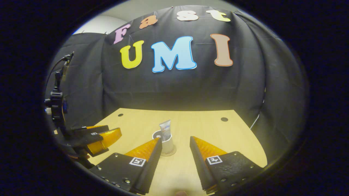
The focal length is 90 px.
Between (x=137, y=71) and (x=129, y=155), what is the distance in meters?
0.790

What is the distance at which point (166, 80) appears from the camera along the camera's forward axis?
66.1cm

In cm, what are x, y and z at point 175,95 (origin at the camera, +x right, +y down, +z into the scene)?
(0.9, -4.3, 68.6)

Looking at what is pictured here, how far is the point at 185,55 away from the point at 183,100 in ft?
1.257

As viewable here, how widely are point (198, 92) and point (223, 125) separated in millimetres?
322

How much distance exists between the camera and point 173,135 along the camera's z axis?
412 millimetres

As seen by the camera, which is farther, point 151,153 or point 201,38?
point 201,38

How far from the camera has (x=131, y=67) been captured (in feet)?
2.324

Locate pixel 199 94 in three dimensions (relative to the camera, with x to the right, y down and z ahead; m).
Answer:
(0.184, -0.048, 0.636)

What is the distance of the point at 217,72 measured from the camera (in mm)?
542

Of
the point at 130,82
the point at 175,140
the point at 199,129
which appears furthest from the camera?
the point at 130,82

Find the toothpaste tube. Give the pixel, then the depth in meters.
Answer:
[165, 130], 0.276 meters

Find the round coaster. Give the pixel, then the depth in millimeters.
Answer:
(172,152), 298 millimeters

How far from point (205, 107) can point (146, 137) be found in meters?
0.489

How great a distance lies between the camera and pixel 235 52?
445 millimetres

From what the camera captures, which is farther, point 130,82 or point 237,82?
point 130,82

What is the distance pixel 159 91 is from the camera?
713mm

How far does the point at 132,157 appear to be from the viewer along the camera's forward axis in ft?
0.221

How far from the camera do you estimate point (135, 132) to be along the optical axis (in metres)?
0.429
